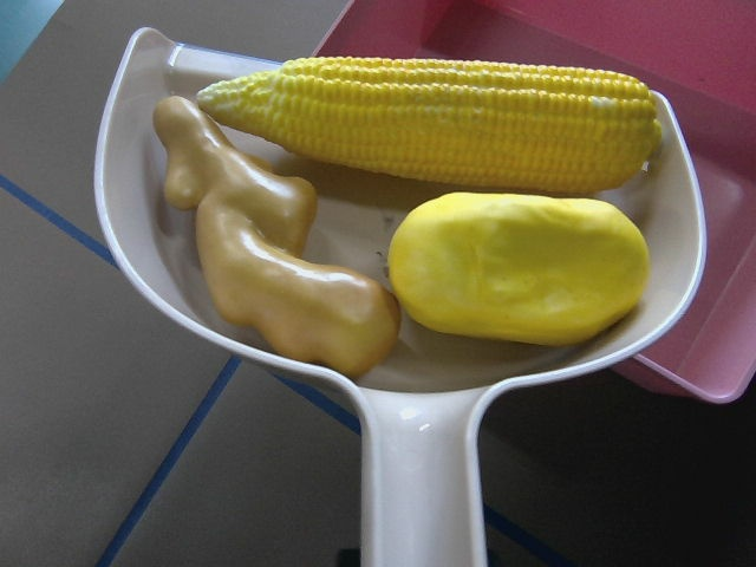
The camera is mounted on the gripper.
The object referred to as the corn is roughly 178 mm long.
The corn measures 45 mm across.
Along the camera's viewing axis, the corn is 206 mm out.
